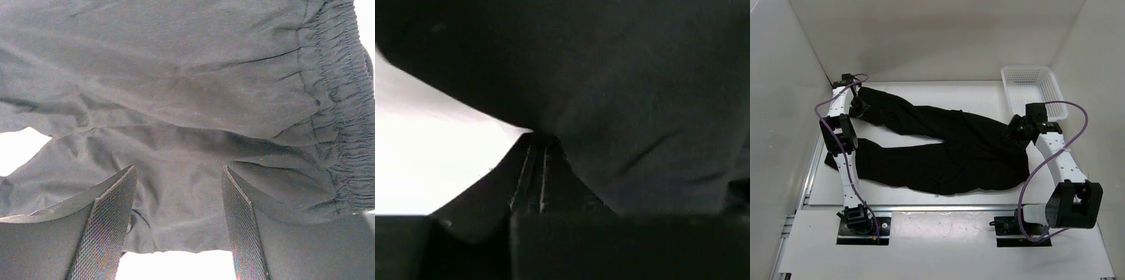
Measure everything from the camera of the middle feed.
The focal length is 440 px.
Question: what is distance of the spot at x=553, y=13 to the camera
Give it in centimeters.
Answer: 13.1 cm.

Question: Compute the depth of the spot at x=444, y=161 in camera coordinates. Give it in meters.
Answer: 0.172 m.

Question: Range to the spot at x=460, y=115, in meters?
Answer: 0.156 m.

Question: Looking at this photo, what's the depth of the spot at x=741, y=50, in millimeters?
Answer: 155 mm.

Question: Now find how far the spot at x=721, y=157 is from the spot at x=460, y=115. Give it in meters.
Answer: 0.106 m.

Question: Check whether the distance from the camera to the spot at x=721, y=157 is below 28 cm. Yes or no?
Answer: Yes.

